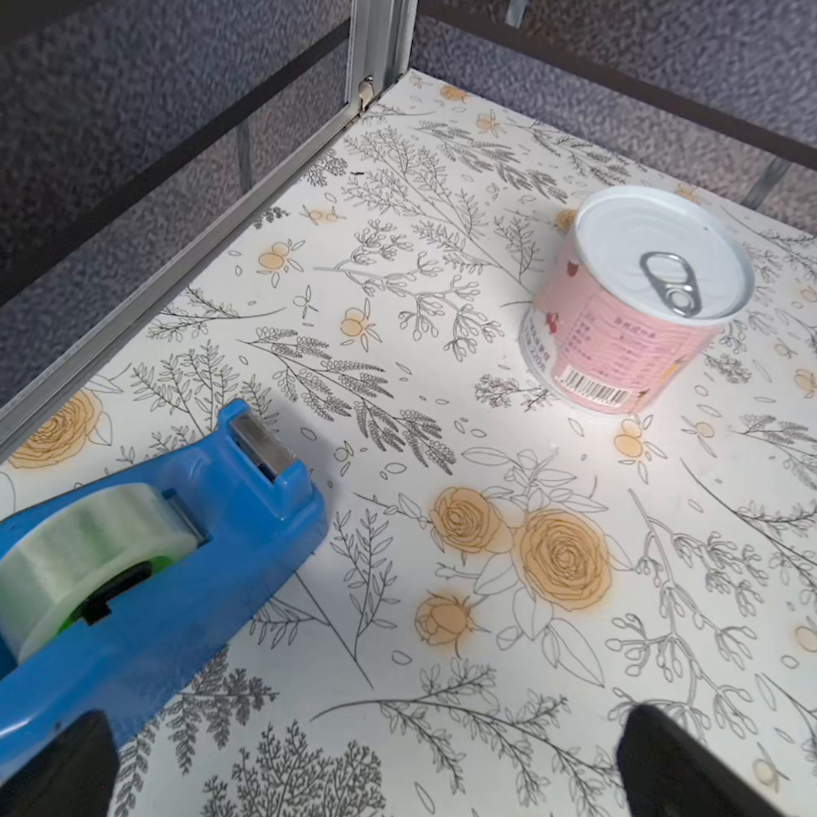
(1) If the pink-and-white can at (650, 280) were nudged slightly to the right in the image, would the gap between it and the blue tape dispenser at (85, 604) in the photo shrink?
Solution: No
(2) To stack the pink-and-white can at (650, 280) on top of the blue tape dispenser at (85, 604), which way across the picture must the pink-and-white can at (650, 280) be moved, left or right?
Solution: Left
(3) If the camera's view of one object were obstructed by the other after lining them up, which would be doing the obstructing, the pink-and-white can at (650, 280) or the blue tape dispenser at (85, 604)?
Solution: The blue tape dispenser
